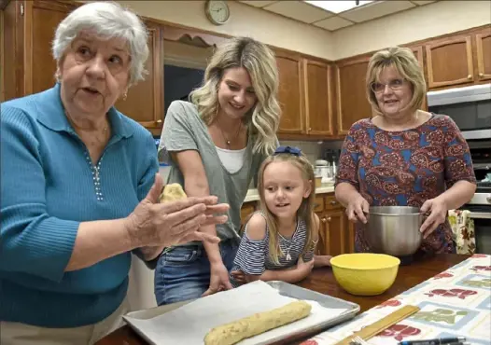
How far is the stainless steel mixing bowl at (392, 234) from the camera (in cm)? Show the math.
Edges: (362, 233), (421, 233)
True span ≈ 17.2 cm
Apparent span = 421 - 362 = 59 px
Focal length ≈ 400 px
Distance from the camera = focal length × true span / apparent span = 400 × 17.2 / 59 = 116.6 cm
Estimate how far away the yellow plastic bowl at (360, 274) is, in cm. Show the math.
Edges: (329, 262), (400, 262)
True span ≈ 16.5 cm
Apparent span = 400 - 329 = 71 px
Distance from the camera = focal length × true span / apparent span = 400 × 16.5 / 71 = 93.0 cm
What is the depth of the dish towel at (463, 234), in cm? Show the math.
Edges: (459, 209), (467, 254)
True span ≈ 32.5 cm
Apparent span = √((467 - 459)² + (254 - 209)²) = 46 px
Distance from the camera = focal length × true span / apparent span = 400 × 32.5 / 46 = 282.6 cm
